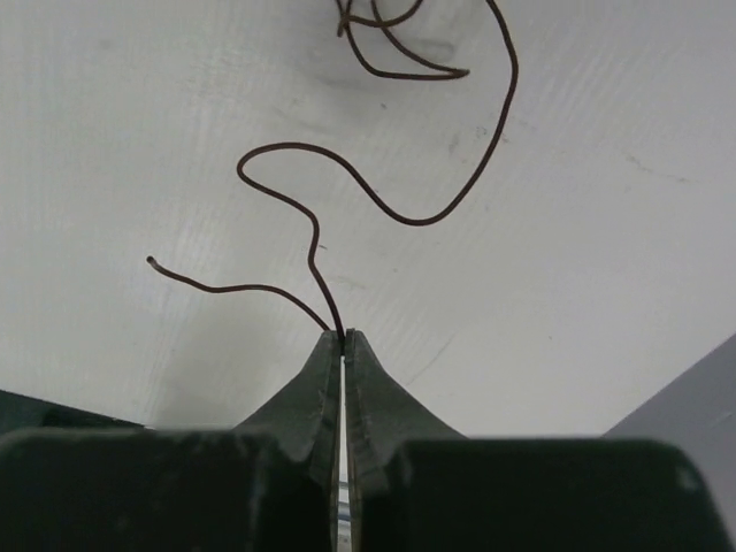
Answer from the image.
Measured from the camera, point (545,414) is 31cm away.
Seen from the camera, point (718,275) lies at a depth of 24cm.
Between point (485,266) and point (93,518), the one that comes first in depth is point (93,518).
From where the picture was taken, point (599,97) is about 19cm away.
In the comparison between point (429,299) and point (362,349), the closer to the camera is point (362,349).
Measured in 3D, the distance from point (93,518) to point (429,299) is 23cm.
